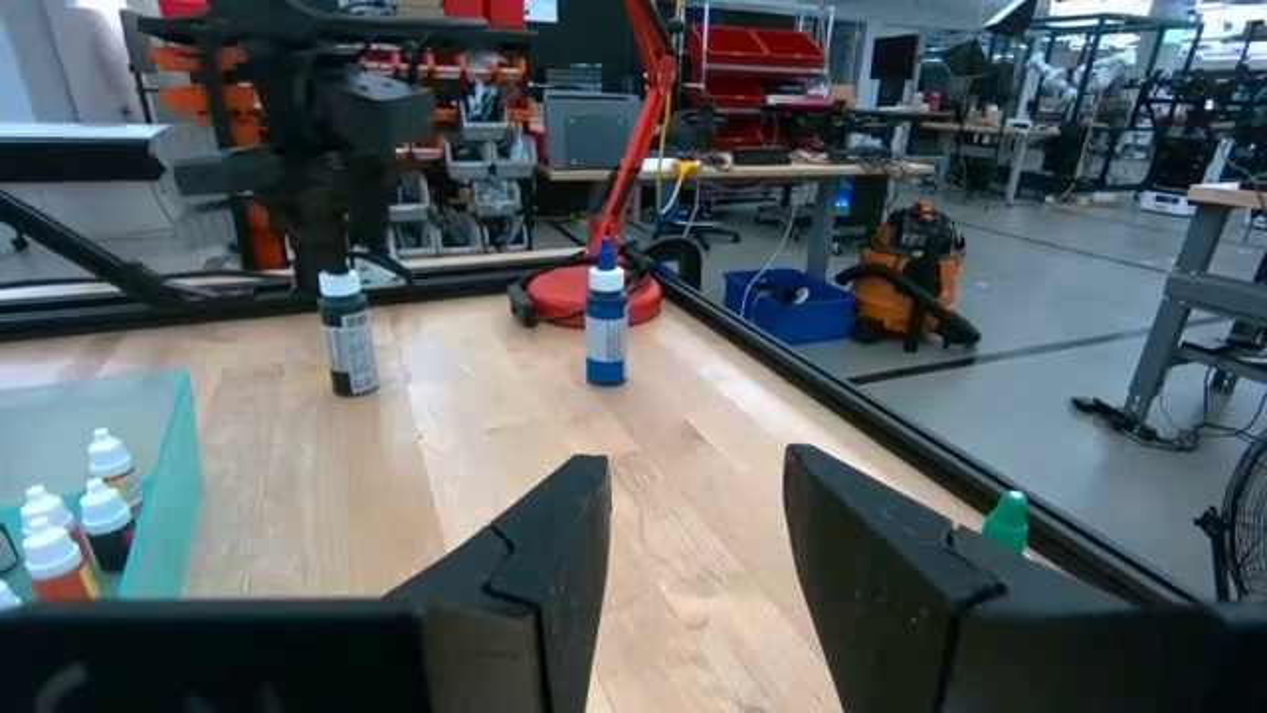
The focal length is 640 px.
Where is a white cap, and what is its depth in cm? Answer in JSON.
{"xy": [103, 508], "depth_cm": 30.5}
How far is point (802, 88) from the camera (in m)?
3.681
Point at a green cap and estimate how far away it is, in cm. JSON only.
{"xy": [1010, 517], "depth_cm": 19.4}
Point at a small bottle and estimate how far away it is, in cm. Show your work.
Location: (345, 305)
Edges: (339, 274), (356, 395)
Span in pixels = √((356 - 339)² + (395 - 274)²) = 122 px
True span ≈ 9.6 cm
Depth = focal length × true span / span in pixels = 640 × 9.6 / 122 = 50.4 cm
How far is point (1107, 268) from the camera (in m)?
4.229
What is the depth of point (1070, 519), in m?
0.363
